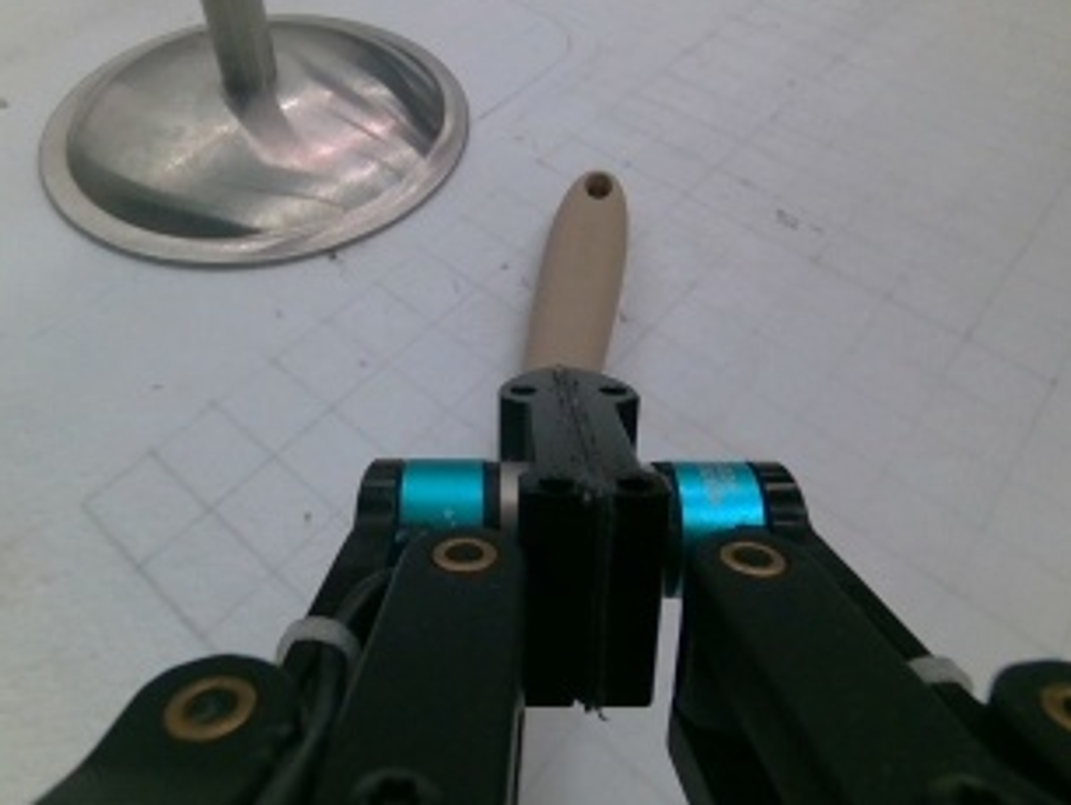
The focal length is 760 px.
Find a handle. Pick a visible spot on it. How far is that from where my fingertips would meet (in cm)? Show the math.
Where the fingertips would meet: at (551, 449), depth ≈ 11.4 cm
Handle: at (582, 271), depth ≈ 20.4 cm
Ahead = object depth - fingertip depth = 20.4 - 11.4 = 9.0 cm
Right of the fingertips ≈ 1.6 cm
Down from the fingertips ≈ -4.2 cm
Straight-line distance = √(ahead² + right² + down²) = √(9.0² + 1.6² + (-4.2)²) = 10.1 cm
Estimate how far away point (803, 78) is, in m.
0.298
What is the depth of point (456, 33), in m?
0.312
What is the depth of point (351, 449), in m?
0.190
